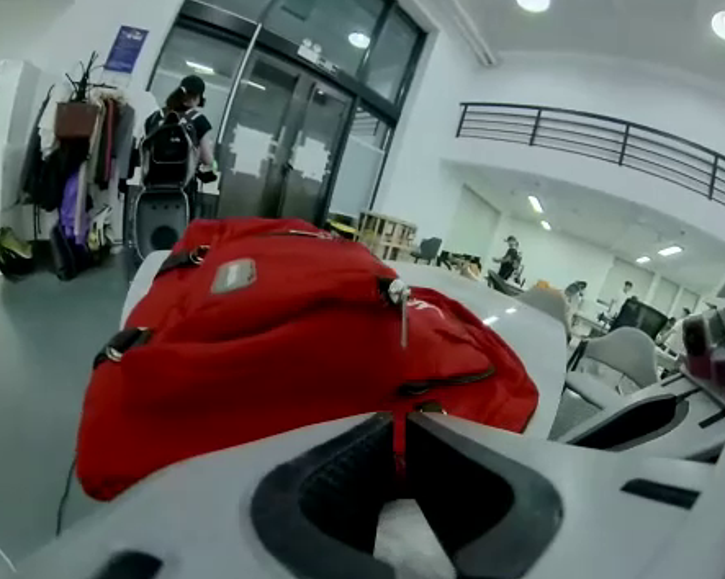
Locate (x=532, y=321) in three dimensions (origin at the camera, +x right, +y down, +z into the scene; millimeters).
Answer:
(545, 103, 680)

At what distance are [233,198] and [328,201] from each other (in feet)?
4.527

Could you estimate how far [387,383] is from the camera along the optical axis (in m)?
0.141

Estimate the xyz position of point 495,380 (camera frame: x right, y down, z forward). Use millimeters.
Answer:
(163, 115, 270)

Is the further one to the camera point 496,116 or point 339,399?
point 496,116

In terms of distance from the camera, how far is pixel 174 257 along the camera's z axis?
261 mm

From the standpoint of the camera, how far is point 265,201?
3142mm

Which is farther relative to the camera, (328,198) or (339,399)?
(328,198)

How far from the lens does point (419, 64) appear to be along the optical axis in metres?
3.392

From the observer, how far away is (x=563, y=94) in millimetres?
2726

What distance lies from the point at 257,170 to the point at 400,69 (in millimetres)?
3087

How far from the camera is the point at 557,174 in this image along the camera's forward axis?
9.872 feet

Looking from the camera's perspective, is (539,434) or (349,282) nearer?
(349,282)

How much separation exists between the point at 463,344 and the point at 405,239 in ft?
9.319

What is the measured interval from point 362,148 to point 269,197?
1736 millimetres

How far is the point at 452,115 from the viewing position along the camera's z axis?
13.295ft

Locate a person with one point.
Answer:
[202, 131]

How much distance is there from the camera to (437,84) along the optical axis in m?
3.525
